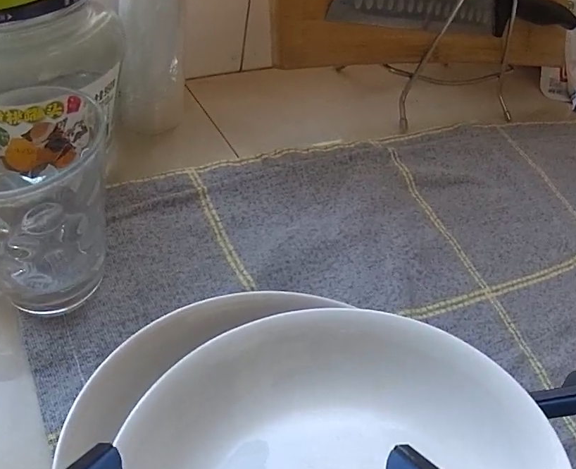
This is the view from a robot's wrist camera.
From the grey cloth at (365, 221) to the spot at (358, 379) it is 16.3 cm.
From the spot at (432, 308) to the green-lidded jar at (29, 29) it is 27.8 cm.
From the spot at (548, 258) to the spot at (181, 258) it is 26.4 cm.
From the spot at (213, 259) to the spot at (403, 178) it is 16.2 cm.
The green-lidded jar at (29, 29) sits 24.5 cm from the camera.
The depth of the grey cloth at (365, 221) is 34.3 cm.
